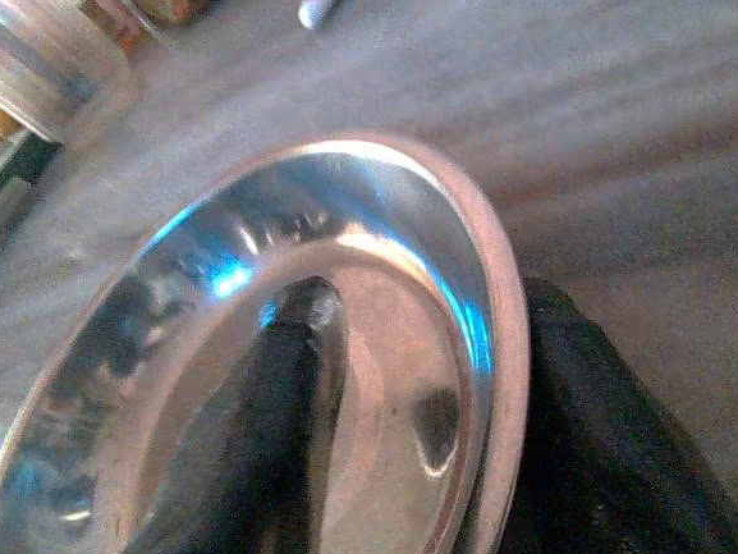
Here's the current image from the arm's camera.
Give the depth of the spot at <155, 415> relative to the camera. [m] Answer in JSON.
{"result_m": 0.177}
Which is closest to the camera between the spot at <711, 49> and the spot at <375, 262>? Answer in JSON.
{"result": "spot at <711, 49>"}
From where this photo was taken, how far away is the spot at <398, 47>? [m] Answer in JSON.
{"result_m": 0.178}
